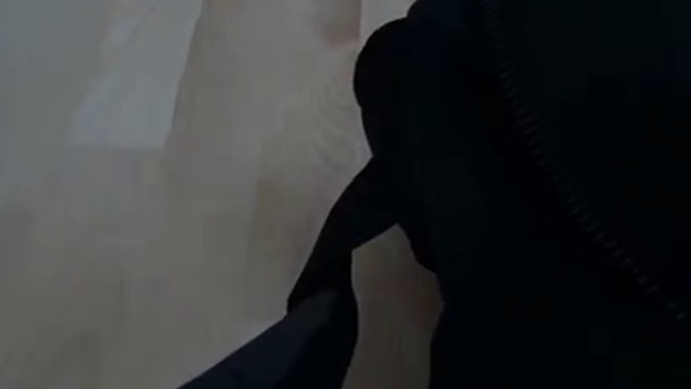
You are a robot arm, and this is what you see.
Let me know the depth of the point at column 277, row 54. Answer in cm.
It's roughly 29.6 centimetres from the lens.

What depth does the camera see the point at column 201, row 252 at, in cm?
About 23.0 centimetres.

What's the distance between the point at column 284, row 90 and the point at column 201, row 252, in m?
Just about 0.095 metres.

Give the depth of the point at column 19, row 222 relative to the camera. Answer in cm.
Estimated at 23.3 centimetres.

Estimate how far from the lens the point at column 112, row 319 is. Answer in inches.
The camera is 8.3 inches from the point at column 112, row 319.

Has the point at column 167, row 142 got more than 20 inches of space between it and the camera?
nope

